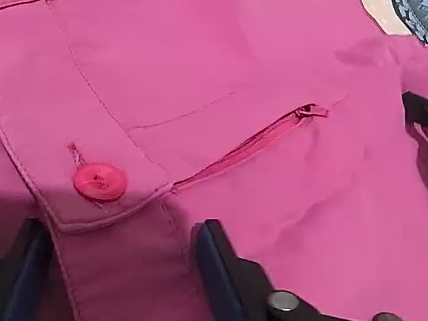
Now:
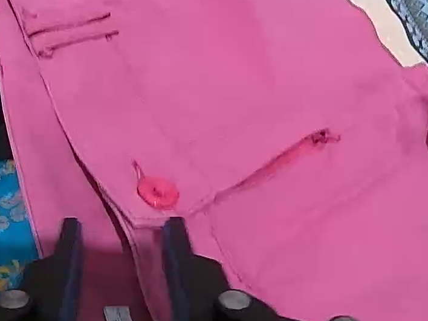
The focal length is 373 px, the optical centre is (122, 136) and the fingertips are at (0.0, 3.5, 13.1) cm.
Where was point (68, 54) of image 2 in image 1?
out of view
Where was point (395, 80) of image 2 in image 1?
[380, 51]
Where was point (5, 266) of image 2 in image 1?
out of view
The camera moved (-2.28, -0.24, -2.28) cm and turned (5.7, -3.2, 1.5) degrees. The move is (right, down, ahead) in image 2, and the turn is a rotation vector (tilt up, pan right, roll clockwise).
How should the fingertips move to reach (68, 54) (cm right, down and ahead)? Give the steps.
Same point in image 1: out of view, so can't triangulate
Estimated depth ≈ 17.5 cm
Right of the camera ≈ -2.6 cm
Down from the camera ≈ -4.0 cm
From the fingertips = (right, down, depth) - fingertips = (-2.6, -4.0, 17.5) - (0.0, 3.5, 13.1) = (-2.6, -7.5, 4.4) cm
Would the fingertips close on that exact spot? no
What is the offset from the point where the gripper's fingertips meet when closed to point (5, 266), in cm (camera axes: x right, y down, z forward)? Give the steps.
Same point in image 1: out of view, so can't triangulate
Estimated depth ≈ 14.0 cm
Right of the camera ≈ -4.8 cm
Down from the camera ≈ 5.3 cm
From the fingertips = (right, down, depth) - fingertips = (-4.8, 5.3, 14.0) - (0.0, 3.5, 13.1) = (-4.8, 1.8, 0.9) cm
Would the fingertips close on that exact spot? no
